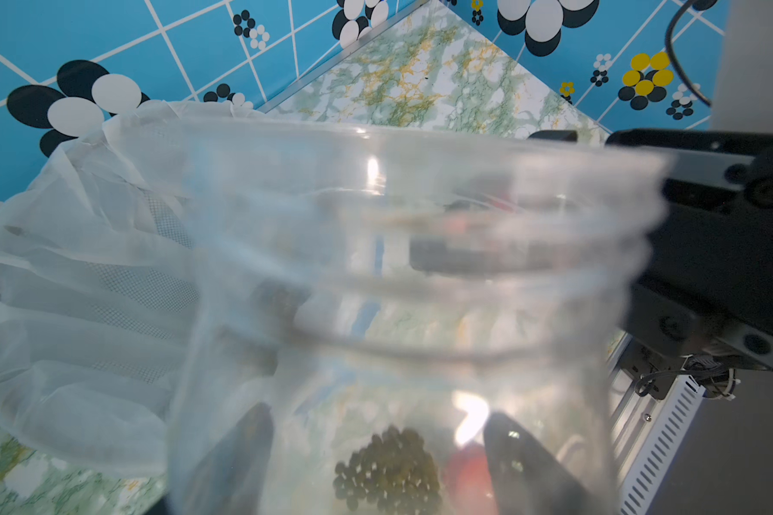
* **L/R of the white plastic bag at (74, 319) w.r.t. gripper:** left
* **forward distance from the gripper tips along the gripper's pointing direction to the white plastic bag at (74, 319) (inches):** 4.2
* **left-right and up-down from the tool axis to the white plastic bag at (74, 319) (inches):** 8.9 to the left / 2.3 down
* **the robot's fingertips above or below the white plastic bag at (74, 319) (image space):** below
